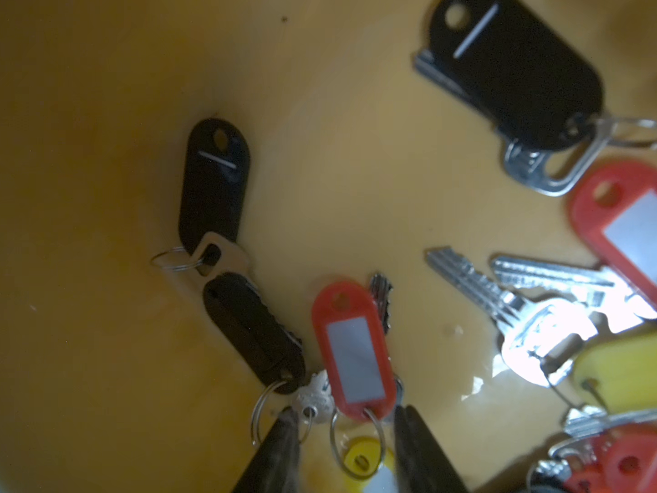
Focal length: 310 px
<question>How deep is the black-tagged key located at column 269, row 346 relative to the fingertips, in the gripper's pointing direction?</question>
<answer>1.8 cm</answer>
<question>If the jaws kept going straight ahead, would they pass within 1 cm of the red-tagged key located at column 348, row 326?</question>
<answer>no</answer>
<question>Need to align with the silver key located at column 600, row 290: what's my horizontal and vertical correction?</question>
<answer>right 7.3 cm; up 3.8 cm</answer>
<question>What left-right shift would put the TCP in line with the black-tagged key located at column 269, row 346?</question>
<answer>left 2.7 cm</answer>
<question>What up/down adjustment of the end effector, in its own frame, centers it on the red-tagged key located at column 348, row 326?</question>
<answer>up 2.1 cm</answer>
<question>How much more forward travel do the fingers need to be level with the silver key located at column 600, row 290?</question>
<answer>1.1 cm</answer>
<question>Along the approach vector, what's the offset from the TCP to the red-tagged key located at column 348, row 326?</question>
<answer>1.7 cm</answer>
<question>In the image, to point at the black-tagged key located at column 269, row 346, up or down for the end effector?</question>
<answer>up</answer>
